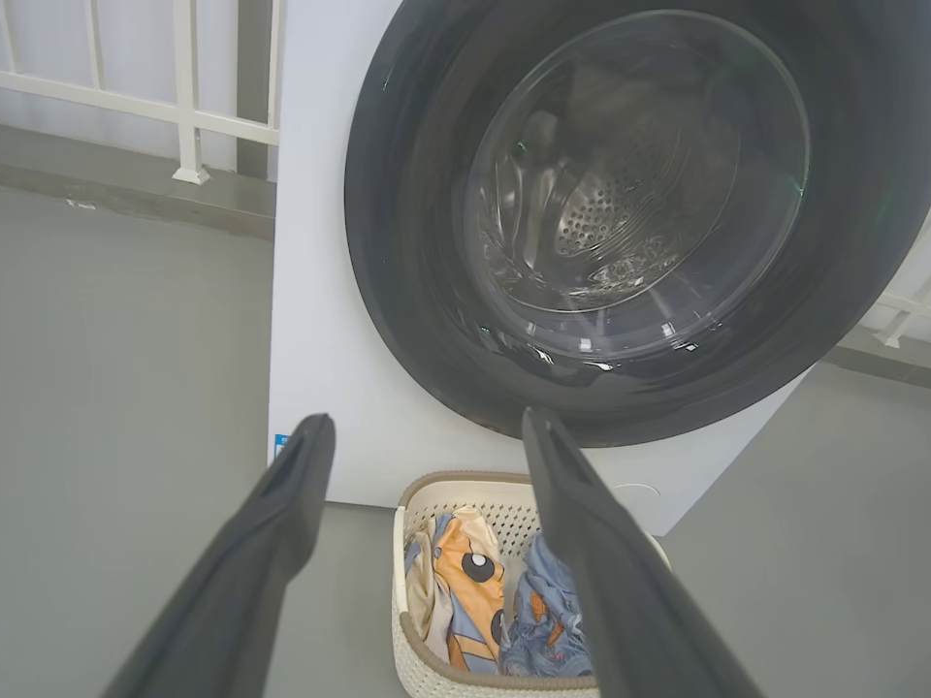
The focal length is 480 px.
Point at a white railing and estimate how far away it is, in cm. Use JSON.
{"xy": [186, 107], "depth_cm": 101.6}
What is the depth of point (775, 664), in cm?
59.8
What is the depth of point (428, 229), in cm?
38.5
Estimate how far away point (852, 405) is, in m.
1.229
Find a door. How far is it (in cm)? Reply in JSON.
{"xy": [404, 241], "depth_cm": 38.0}
